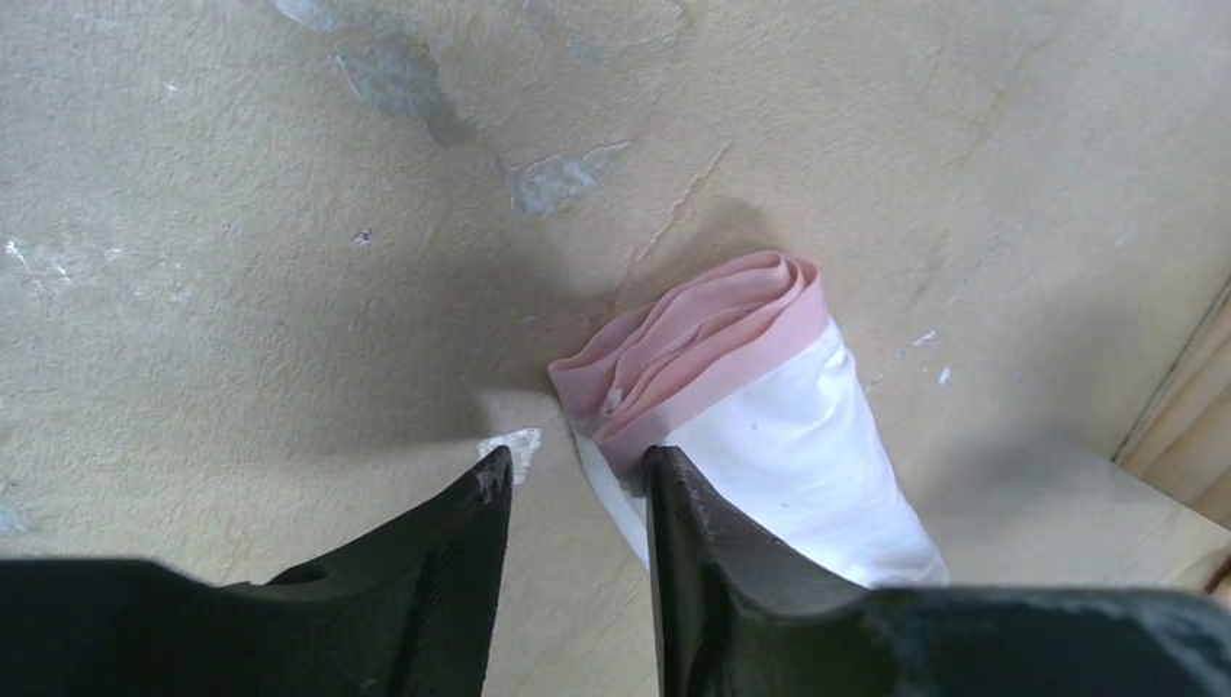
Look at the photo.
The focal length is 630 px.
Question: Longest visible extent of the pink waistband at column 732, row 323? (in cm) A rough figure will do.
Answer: 7 centimeters

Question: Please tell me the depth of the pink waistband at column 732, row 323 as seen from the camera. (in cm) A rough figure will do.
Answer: 16 centimeters

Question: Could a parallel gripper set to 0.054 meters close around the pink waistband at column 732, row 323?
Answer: Yes

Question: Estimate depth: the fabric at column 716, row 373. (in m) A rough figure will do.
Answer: 0.16 meters

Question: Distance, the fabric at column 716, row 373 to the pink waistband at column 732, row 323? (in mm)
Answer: 14 millimeters

